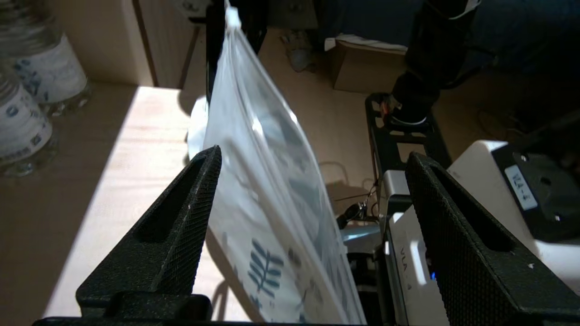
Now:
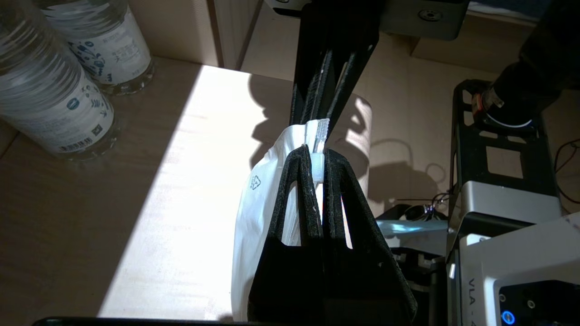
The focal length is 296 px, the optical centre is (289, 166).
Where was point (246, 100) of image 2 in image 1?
[182, 111]
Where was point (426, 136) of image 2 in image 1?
[358, 156]
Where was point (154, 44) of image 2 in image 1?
[89, 69]
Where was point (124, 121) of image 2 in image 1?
[62, 137]
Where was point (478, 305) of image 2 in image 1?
[409, 268]
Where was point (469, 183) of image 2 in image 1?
[388, 171]
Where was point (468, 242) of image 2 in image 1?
[395, 220]
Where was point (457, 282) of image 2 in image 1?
[393, 256]
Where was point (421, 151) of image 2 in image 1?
[355, 169]
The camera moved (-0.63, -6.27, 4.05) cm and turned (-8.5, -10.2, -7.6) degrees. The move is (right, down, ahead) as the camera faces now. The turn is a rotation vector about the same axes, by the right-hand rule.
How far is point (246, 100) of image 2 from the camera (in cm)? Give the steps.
In image 1: (182, 111)
Lens distortion: small
Corrected for the turn = (182, 111) rotated by (8.5, 10.2, 7.6) degrees = (246, 57)
Parallax in y = 57 - 100 = -43 px
Pixels from centre = 57 - 166 = -109 px
Depth = (focal length × move down - pixels from centre × move ahead) / parallax = (296 × (-6.27) - (-109) × 4.05) / (-43) = (-1855.92 - (-441.45)) / (-43) = -1414.47 / (-43) = 32.9 cm
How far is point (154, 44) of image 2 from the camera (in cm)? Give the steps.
In image 1: (89, 69)
Lens distortion: small
Corrected for the turn = (89, 69) rotated by (8.5, 10.2, 7.6) degrees = (164, 7)
Parallax in y = 7 - 44 = -37 px
Pixels from centre = 7 - 166 = -159 px
Depth = (focal length × move down - pixels from centre × move ahead) / parallax = (296 × (-6.27) - (-159) × 4.05) / (-37) = (-1855.92 - (-643.95)) / (-37) = -1211.97 / (-37) = 32.8 cm
